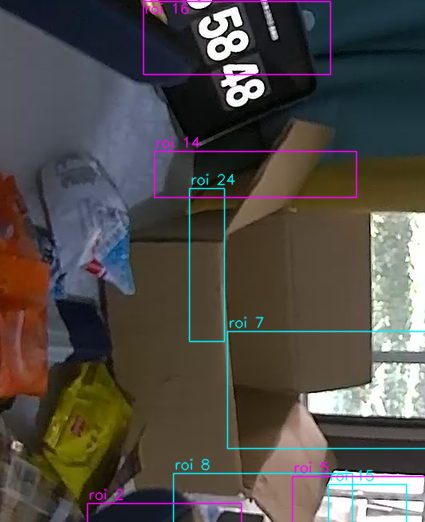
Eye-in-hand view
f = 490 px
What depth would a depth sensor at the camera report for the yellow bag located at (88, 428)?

374 millimeters

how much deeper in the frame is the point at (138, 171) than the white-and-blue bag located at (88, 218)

190 millimeters

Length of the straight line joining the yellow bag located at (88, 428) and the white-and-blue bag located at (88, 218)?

165 millimeters

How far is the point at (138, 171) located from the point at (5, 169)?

199 millimeters

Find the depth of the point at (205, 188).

721 millimeters

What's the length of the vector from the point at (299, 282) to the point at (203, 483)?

308 millimeters

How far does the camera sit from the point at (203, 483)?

473 millimeters

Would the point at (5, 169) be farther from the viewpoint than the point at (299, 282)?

no

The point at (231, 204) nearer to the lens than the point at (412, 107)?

no

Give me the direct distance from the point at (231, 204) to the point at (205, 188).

50 millimeters

